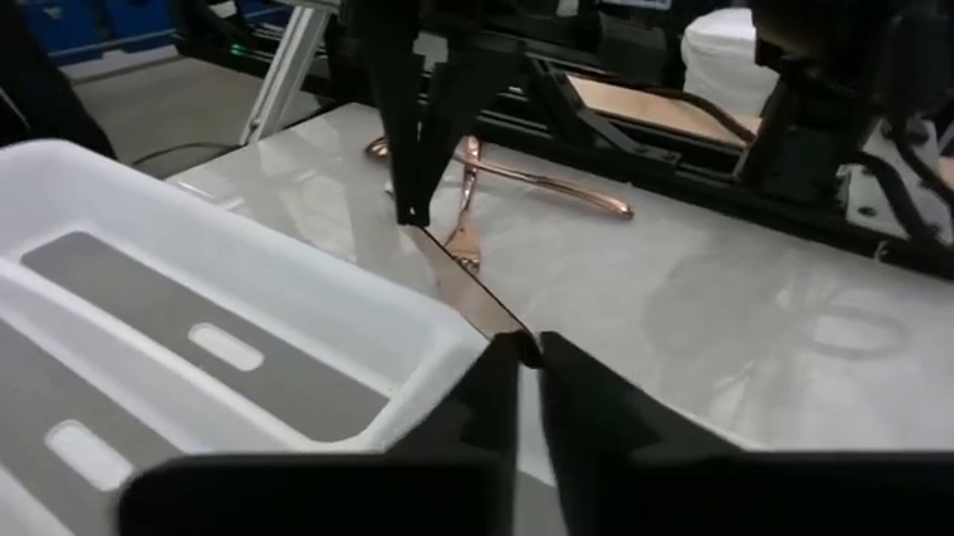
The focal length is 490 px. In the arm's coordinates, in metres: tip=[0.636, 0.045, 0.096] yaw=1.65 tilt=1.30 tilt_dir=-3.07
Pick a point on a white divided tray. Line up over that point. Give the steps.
White divided tray: at (200, 340)
Where the gripper would land: (502, 529)
Error right in the picture ≈ -0.130 m
Error up in the picture ≈ 0.073 m
Picture right, in the arm's axes = (cos(yaw), sin(yaw)) = (cos(1.65), sin(1.65)) = (-0.079, 0.997)
Picture up, in the arm's axes = (-sin(yaw), cos(yaw)) = (-0.997, -0.079)
Move = error right × picture right + error up × picture up = -0.130 × (-0.079, 0.997) + 0.073 × (-0.997, -0.079) = (-0.063, -0.135) m
Goal = tip + move = (0.636, 0.045) + (-0.063, -0.135) = (0.573, -0.090) m
Length of the move = √((-0.063)² + (-0.135)²) = 0.149 m
Lined up already (within 0.02 m)? 0.149 ≥ 0.02, so no
